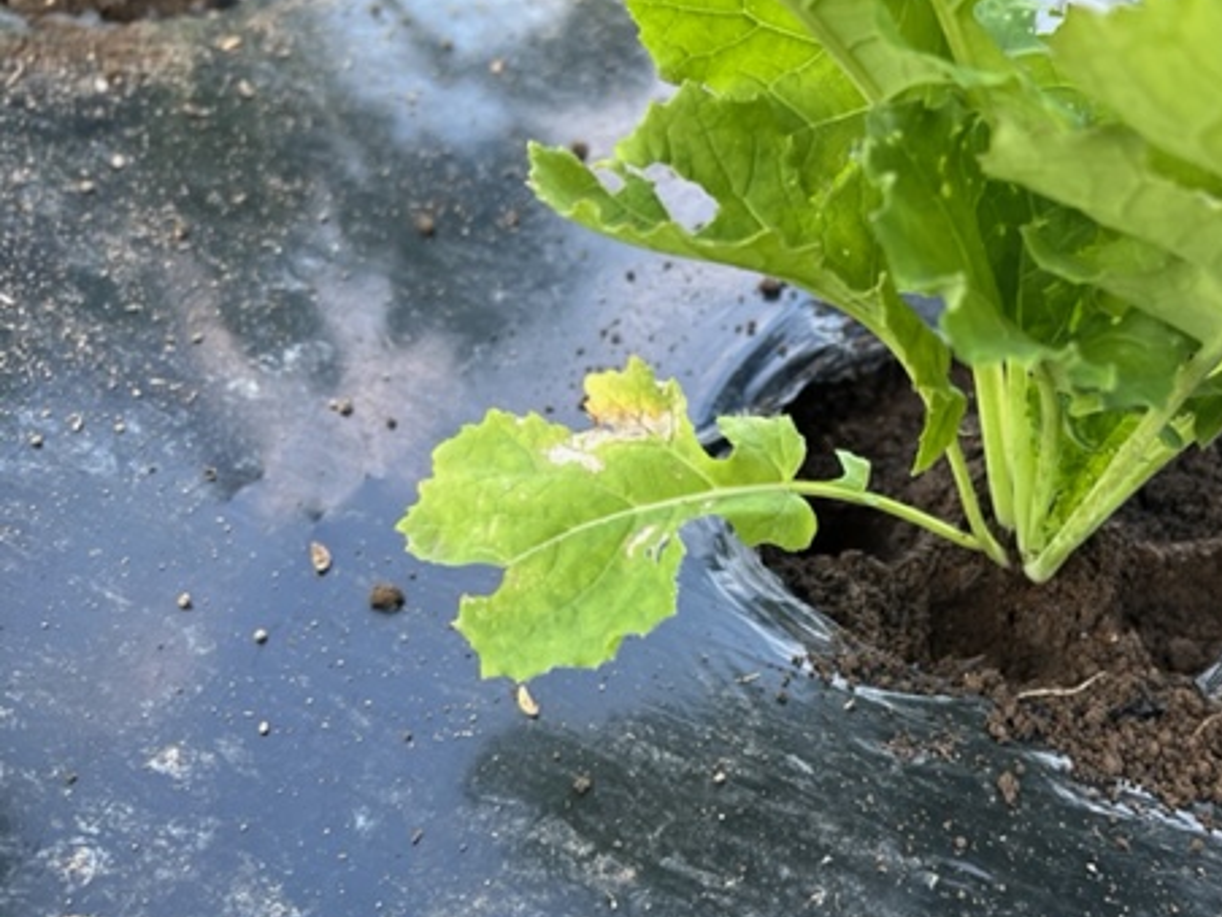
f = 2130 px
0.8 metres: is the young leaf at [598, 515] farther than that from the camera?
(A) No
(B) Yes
(A) No
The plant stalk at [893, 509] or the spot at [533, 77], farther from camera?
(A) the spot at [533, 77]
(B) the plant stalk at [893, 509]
(A) the spot at [533, 77]
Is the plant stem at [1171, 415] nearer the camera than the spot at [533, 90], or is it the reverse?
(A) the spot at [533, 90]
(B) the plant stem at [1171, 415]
(B) the plant stem at [1171, 415]
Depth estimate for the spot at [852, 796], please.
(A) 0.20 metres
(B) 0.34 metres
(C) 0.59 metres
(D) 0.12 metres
(B) 0.34 metres
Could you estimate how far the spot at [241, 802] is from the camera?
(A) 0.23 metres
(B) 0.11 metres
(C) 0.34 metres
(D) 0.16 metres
(C) 0.34 metres
